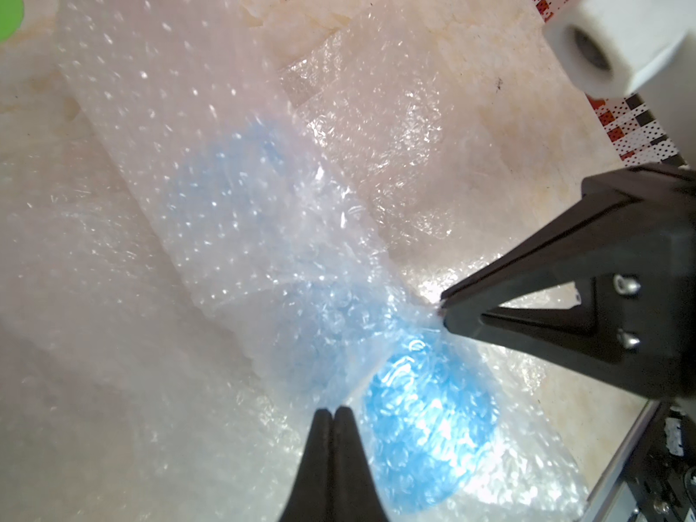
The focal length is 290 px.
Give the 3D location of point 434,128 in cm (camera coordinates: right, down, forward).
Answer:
(9.1, -13.2, 31.9)

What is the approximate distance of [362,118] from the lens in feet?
0.919

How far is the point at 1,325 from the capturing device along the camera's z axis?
14.4cm

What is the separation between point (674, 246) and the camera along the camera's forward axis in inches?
3.84

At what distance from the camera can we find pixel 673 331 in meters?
0.108

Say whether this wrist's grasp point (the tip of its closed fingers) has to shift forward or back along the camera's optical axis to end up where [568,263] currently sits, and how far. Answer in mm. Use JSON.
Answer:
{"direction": "forward", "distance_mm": 20}

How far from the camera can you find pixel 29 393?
14.3 centimetres

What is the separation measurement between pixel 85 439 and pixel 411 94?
371mm

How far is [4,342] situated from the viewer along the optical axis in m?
0.143

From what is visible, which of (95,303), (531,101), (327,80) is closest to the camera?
(95,303)

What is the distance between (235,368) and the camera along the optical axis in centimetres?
18.4

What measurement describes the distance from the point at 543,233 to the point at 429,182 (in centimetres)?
17.1

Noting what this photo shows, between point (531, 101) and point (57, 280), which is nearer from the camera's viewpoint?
point (57, 280)

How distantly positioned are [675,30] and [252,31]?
276mm

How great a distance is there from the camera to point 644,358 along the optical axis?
115mm

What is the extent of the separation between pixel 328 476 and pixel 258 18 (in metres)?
0.329

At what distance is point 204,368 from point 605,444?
39.6cm

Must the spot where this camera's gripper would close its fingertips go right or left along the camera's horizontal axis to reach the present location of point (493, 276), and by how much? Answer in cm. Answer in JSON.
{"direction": "right", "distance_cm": 7.1}

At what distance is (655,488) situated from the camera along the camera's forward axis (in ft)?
1.041

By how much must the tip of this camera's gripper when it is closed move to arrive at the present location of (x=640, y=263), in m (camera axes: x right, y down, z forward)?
(0.103, -0.049, 0.008)

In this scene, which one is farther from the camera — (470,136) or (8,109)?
(470,136)

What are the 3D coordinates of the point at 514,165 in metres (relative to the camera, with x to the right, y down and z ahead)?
(0.199, -0.108, 0.365)

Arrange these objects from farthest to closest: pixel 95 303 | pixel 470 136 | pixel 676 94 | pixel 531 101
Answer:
pixel 531 101 > pixel 470 136 > pixel 95 303 > pixel 676 94

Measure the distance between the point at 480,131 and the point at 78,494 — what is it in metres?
0.442

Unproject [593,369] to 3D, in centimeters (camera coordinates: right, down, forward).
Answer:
(9.9, 4.1, 12.6)

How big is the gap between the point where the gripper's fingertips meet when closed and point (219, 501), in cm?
12.6

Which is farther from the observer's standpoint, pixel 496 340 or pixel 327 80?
pixel 327 80
